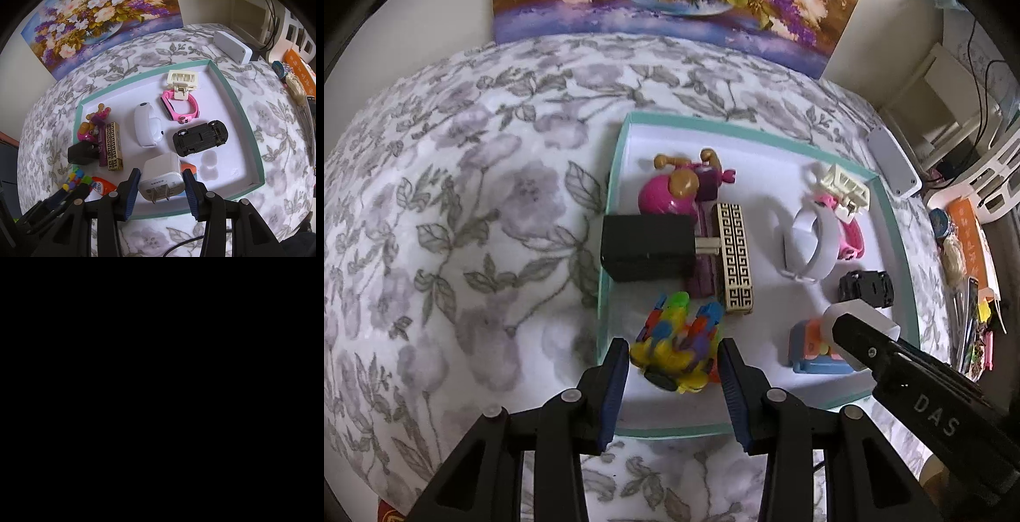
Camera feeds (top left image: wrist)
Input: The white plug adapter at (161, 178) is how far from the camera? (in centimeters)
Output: ~8.9 cm.
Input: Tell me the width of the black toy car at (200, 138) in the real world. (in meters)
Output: ~0.034 m.
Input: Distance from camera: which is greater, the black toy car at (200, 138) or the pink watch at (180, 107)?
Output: The pink watch.
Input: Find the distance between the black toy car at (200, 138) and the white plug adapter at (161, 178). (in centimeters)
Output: ~8.3 cm.
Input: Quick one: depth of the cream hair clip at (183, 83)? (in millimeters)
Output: ~162 mm.
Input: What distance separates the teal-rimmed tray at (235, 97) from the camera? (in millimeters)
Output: ~153 mm.
